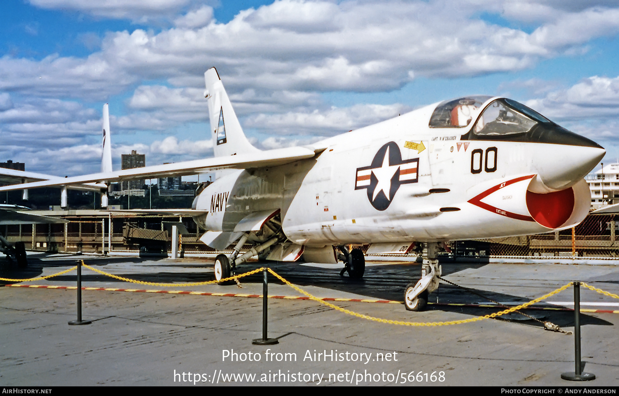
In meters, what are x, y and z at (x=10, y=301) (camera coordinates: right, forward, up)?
(-6.25, 12.03, -2.16)

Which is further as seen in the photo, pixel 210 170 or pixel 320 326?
pixel 210 170

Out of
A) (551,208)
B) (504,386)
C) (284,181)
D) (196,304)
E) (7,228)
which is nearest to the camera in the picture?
(504,386)

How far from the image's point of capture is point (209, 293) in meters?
12.8

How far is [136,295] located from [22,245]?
9.96 meters

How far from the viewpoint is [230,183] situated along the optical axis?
52.6ft

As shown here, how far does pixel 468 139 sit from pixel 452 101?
0.92 metres

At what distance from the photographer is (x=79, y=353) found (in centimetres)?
702

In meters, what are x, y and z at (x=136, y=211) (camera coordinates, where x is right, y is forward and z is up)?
(-5.17, 17.20, -0.41)

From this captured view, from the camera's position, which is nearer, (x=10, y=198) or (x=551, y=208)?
(x=551, y=208)

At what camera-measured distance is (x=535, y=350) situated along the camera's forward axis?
22.6 ft

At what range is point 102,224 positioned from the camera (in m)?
26.0

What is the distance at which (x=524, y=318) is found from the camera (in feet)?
29.8

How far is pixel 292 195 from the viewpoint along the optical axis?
42.5 ft

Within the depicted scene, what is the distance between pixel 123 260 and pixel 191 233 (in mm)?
3210

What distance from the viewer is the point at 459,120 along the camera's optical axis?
30.0ft

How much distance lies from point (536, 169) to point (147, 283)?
741 cm

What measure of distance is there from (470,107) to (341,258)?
805cm

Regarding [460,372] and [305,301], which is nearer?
[460,372]

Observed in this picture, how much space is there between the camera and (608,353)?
21.9ft

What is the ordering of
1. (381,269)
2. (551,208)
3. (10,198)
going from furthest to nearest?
(10,198), (381,269), (551,208)

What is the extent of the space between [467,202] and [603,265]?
12.2 meters

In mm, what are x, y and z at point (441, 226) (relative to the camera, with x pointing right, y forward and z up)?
(2097, 9148, -459)
